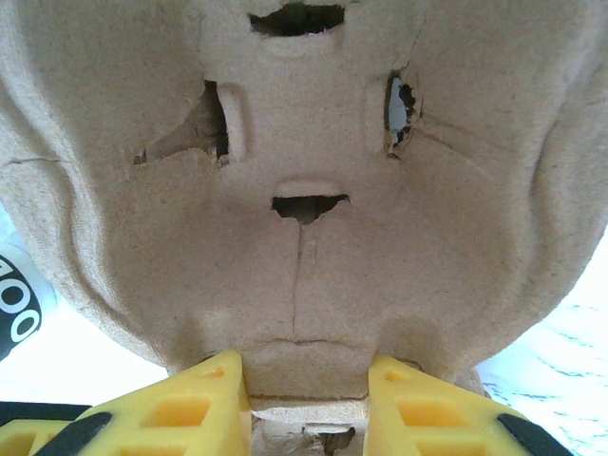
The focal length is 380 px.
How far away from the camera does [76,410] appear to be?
0.136 m

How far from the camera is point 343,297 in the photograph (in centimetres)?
9.1

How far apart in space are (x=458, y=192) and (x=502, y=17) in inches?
1.39

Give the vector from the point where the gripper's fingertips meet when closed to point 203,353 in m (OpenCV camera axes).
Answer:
(-0.026, -0.005, 0.002)

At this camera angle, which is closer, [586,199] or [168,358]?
[586,199]

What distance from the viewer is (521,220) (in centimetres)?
7.3

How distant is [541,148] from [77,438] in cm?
9.1

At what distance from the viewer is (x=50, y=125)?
0.063 meters

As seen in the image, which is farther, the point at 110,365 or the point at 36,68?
the point at 110,365

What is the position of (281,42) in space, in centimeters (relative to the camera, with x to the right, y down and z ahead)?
(-0.5, -4.4, 8.6)

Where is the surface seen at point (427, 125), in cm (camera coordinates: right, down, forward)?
(3.0, -2.6, 9.1)

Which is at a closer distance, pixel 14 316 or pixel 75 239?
pixel 75 239

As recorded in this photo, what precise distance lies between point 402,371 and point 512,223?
3.8 centimetres

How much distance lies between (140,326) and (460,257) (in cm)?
7.6

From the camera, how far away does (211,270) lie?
0.097 metres

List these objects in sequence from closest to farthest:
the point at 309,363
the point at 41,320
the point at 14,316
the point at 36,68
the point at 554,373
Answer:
the point at 36,68
the point at 309,363
the point at 554,373
the point at 14,316
the point at 41,320

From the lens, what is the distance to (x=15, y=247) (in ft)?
0.752

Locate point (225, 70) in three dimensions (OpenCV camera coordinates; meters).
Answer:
(-0.019, -0.039, 0.090)

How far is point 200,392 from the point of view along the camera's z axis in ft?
0.234

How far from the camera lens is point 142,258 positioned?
86 millimetres

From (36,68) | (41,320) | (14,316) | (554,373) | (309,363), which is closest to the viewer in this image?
(36,68)

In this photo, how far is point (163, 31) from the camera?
7.9 centimetres

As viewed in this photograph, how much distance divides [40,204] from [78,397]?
0.897ft

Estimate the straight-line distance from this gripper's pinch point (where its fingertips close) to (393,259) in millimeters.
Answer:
37

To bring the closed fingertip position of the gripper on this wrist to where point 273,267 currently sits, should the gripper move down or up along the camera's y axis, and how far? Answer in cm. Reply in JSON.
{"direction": "up", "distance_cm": 2.7}

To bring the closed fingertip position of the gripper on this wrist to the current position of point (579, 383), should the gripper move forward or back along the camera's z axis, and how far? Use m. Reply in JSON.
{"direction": "forward", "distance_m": 0.052}
